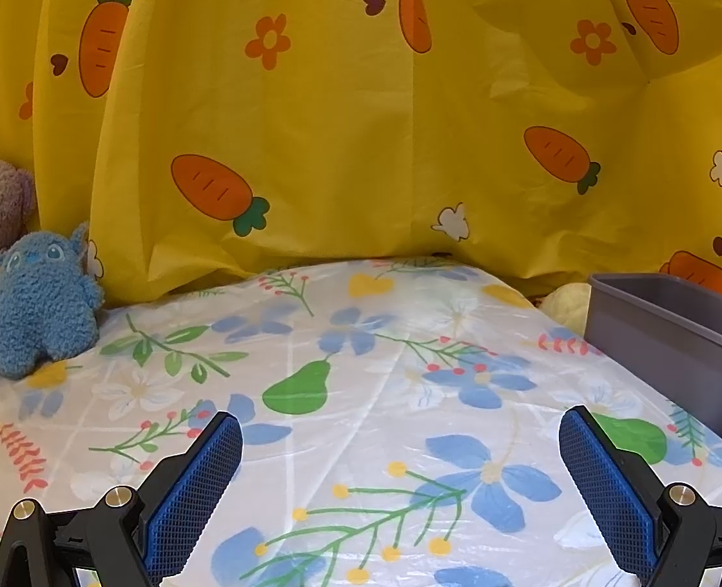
Does the surface at (318,372) or the surface at (260,330) sit farther from the camera?
surface at (260,330)
Does the yellow carrot-print cloth at (405,88) or the surface at (102,450) sit farther from the camera?
yellow carrot-print cloth at (405,88)
Does the surface at (444,203) or the surface at (501,511) sit farther from the camera?
surface at (444,203)
Does the surface at (396,75) or the surface at (369,265) sit farther from the camera?
surface at (369,265)
Length of the straight line joining the yellow carrot-print cloth at (405,88) and the surface at (501,511)? Give it in metres. Number only.
0.445
how far is the surface at (102,450) from the surface at (369,265) in real life
Give it in metres. Number only.
0.423
